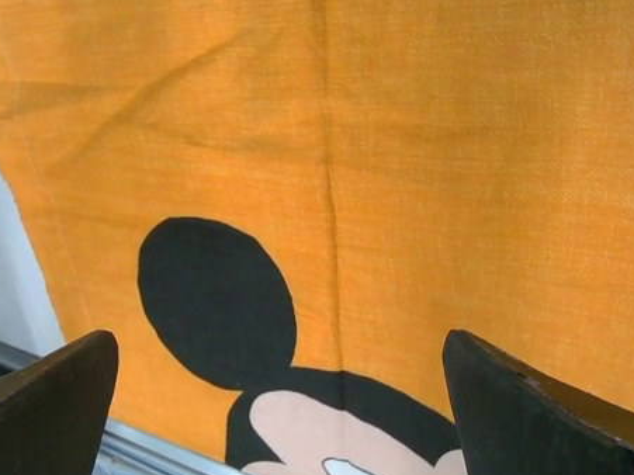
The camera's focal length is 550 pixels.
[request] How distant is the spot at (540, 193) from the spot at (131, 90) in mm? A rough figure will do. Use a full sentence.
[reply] Going straight from the spot at (131, 90) to the spot at (540, 193) covers 237 millimetres.
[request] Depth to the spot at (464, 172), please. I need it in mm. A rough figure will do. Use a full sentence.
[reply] From the lens, the spot at (464, 172) is about 258 millimetres away.
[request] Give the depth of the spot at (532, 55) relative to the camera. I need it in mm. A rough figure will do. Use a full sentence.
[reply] The spot at (532, 55) lies at roughly 227 millimetres from the camera.
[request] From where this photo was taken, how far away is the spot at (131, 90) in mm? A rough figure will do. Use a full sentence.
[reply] Looking through the camera, the spot at (131, 90) is about 331 millimetres away.
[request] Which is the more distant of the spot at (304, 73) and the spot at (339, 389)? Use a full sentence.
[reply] Out of the spot at (304, 73) and the spot at (339, 389), the one further from the camera is the spot at (339, 389).
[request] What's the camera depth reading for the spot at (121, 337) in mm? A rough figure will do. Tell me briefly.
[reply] The spot at (121, 337) sits 449 millimetres from the camera.
